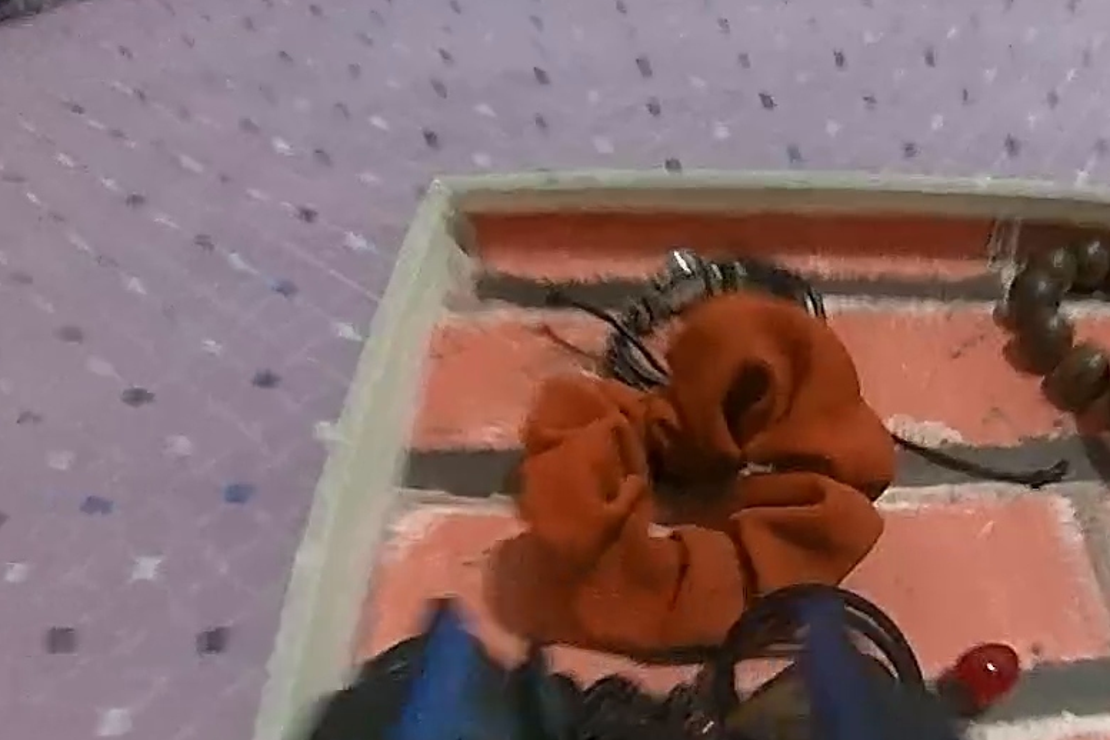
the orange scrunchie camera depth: 8.1 inches
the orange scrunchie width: 2.6 inches
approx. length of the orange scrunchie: 4.2 inches
